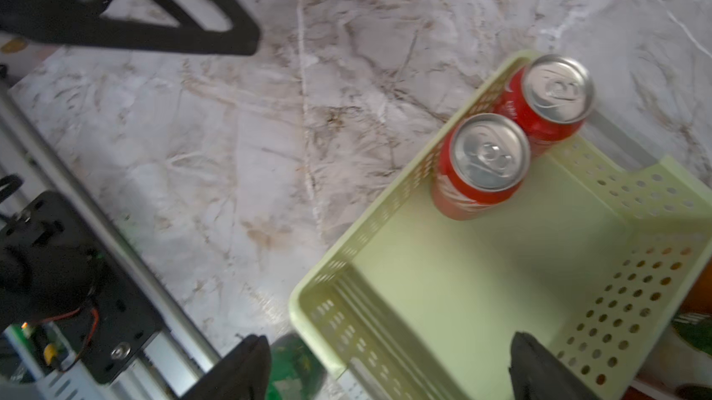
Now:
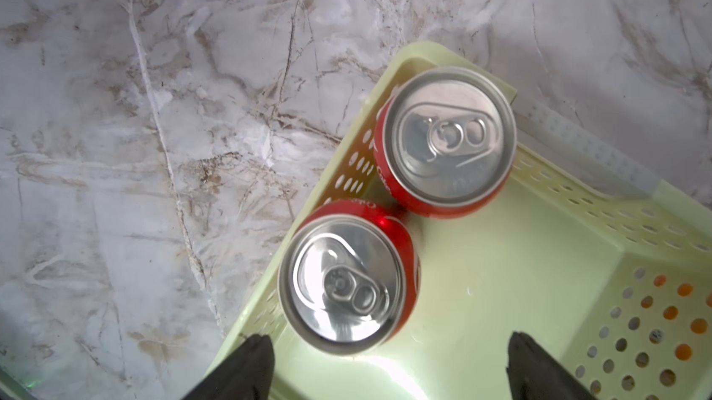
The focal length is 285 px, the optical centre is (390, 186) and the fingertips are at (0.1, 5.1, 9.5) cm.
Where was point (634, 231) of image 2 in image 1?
[640, 201]
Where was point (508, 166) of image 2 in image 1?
[586, 114]
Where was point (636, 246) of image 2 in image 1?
[640, 214]
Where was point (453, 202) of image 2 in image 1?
[557, 121]
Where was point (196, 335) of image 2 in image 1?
[297, 233]
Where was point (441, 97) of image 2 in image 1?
[554, 68]
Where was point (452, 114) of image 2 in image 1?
[560, 78]
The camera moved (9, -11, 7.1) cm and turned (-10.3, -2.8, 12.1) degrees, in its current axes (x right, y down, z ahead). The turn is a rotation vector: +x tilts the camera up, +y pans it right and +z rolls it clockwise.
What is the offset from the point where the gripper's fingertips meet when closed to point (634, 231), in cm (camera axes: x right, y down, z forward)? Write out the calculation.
Match in image 1: (640, 201)
Lens distortion: small
With the camera's turn undone = (640, 201) rotated by (10.3, 2.8, -12.1) degrees = (664, 91)
Shift in y = 91 − 231 = -140 px
Pixels from centre = 91 − 186 = -95 px
Depth = (focal length × move down − pixels from centre × move ahead) ÷ shift = (285 × (-11) − (-95) × 7.1) ÷ (-140) = (-3135 − (-674.5)) ÷ (-140) = -2460.5 ÷ (-140) = 17.6 cm
Right of the camera ≈ 15.1 cm
Down from the camera ≈ 2.6 cm
Offset = (right, down, depth) − fingertips = (15.1, 2.6, 17.6) − (0.1, 5.1, 9.5) = (15.0, -2.5, 8.1) cm
Is that point where the fingertips would close? no
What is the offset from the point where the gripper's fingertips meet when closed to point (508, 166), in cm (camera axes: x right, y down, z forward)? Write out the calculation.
Match in image 1: (586, 114)
Lens distortion: small
With the camera's turn undone = (586, 114) rotated by (10.3, 2.8, -12.1) degrees = (597, 5)
Shift in y = 5 − 166 = -161 px
Pixels from centre = 5 − 186 = -181 px
Depth = (focal length × move down − pixels from centre × move ahead) ÷ shift = (285 × (-11) − (-181) × 7.1) ÷ (-161) = (-3135 − (-1285.1)) ÷ (-161) = -1849.9 ÷ (-161) = 11.5 cm
Right of the camera = (x − centre x) × depth ÷ focal length = (508 − 390) × 11.5 ÷ 285 = 4.8 cm
Down from the camera = (y − centre y) × depth ÷ focal length = (166 − 186) × 11.5 ÷ 285 = -0.8 cm
Offset = (right, down, depth) − fingertips = (4.8, -0.8, 11.5) − (0.1, 5.1, 9.5) = (4.7, -5.9, 2.0) cm
Is that point where the fingertips would close? no
